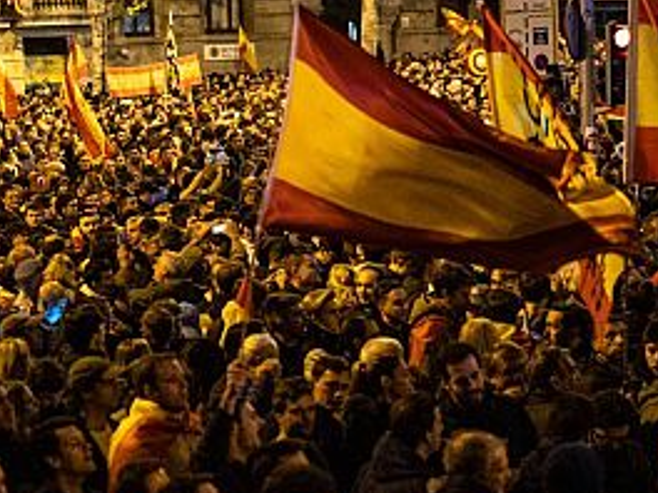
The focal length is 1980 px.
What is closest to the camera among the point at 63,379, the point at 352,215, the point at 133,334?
the point at 352,215

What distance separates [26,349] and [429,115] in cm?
313

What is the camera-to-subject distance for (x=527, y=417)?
8.51m

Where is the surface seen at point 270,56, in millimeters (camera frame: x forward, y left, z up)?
(55430, 1635, 5296)

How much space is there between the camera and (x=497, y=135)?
26.7 ft

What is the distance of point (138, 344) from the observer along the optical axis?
32.0 ft

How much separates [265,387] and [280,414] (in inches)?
30.6

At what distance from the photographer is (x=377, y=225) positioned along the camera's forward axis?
7.91 m

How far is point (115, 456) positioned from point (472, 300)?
4.90 meters

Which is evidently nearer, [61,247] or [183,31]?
[61,247]

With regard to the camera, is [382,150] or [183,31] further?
[183,31]

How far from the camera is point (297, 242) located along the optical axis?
1550 cm

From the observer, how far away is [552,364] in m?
9.28

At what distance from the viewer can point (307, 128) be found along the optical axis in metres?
8.05

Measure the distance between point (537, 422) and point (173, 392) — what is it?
1.76 meters

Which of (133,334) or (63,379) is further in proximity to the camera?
(133,334)

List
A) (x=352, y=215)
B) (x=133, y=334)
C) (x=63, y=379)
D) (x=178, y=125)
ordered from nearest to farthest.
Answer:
1. (x=352, y=215)
2. (x=63, y=379)
3. (x=133, y=334)
4. (x=178, y=125)

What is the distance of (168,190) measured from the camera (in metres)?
21.8

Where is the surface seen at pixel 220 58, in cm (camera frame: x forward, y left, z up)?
(5393, 294, 510)

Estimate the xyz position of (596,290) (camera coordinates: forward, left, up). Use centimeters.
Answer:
(1064, -140, -23)

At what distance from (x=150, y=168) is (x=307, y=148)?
614 inches

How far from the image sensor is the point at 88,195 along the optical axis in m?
20.5

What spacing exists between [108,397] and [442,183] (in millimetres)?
1613
